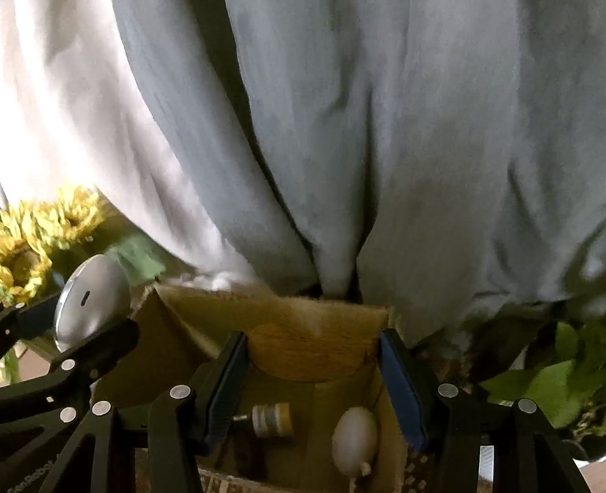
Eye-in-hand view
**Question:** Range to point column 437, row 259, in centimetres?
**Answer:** It's 18 cm away.

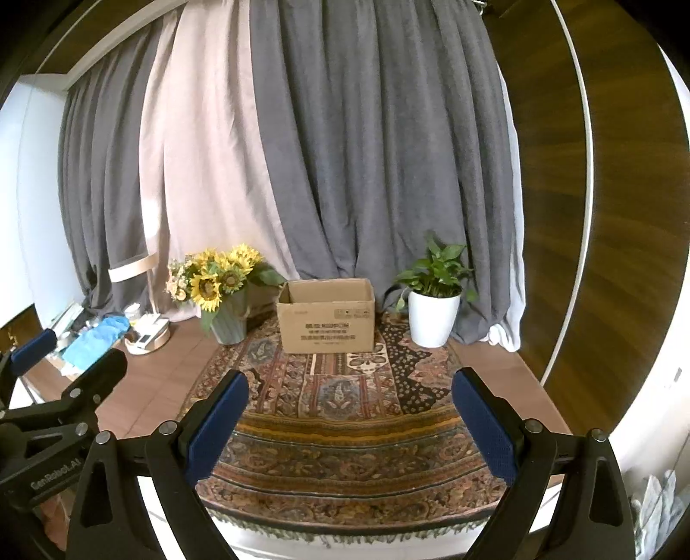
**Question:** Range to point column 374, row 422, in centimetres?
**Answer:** It's 46 cm away.

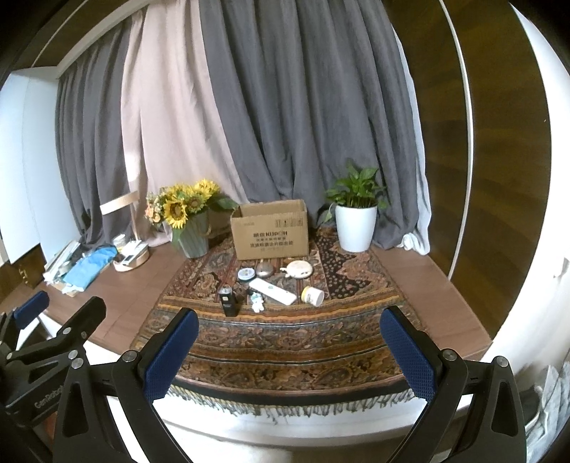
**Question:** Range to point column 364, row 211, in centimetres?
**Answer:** It's 62 cm away.

